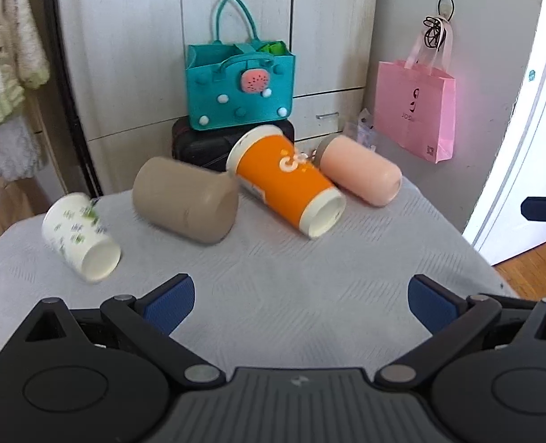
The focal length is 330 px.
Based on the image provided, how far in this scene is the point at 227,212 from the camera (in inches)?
13.89

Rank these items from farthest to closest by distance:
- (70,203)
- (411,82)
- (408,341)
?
(411,82), (70,203), (408,341)

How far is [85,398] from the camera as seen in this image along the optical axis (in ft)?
0.163

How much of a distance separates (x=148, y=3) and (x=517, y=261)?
1722 millimetres

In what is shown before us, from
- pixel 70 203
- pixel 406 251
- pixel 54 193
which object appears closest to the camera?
pixel 70 203

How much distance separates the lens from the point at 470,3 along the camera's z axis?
25.45 inches

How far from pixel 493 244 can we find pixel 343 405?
4.236ft

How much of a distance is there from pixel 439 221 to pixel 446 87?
0.564m

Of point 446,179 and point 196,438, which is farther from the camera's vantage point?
point 446,179

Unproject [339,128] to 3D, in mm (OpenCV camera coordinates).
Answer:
(270, -379, 1311)

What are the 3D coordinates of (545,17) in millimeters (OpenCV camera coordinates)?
(632, -471, 464)

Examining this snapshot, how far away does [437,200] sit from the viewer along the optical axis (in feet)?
3.306

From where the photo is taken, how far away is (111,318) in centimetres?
8.3

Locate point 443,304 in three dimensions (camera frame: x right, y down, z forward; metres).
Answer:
(0.060, 0.031, 0.105)

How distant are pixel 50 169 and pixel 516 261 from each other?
1.940m

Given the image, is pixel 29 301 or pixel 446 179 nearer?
pixel 29 301

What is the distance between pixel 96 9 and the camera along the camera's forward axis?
672 millimetres

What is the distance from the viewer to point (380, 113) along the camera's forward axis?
105.6cm

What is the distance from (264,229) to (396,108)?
81.0 cm

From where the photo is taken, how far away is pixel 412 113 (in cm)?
91.8

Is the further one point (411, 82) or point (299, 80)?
point (299, 80)

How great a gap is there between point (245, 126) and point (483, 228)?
833 millimetres

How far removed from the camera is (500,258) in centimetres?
116.5
